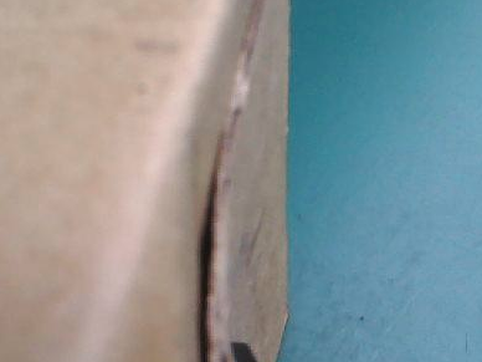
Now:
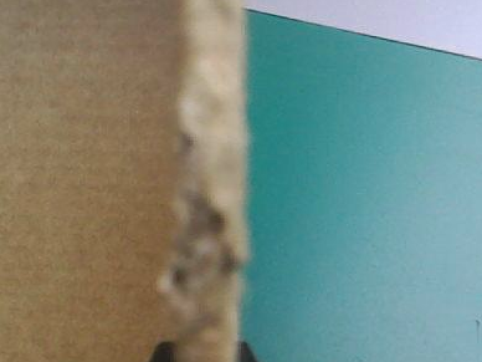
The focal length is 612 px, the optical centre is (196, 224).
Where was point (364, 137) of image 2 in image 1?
out of view
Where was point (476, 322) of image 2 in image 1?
out of view
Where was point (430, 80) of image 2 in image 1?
out of view
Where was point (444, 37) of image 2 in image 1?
out of view
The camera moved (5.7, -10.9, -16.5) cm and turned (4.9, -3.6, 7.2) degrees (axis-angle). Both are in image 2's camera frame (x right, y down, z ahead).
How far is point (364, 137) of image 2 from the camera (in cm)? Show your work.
Same point in image 1: out of view, so can't triangulate
Depth ≈ 48.9 cm
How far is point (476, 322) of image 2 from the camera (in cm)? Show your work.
Same point in image 1: out of view, so can't triangulate
Depth ≈ 40.3 cm
